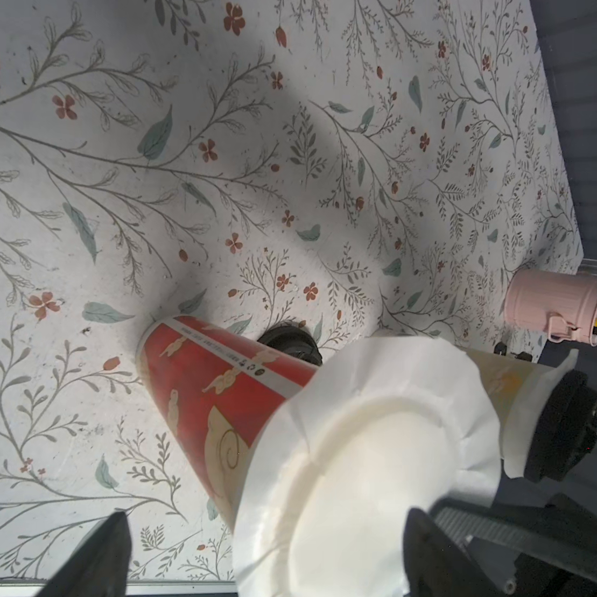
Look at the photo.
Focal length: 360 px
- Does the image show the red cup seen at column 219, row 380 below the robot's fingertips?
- no
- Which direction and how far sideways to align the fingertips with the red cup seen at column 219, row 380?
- 20 mm to the left
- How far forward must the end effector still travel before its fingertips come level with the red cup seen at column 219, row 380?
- approximately 74 mm
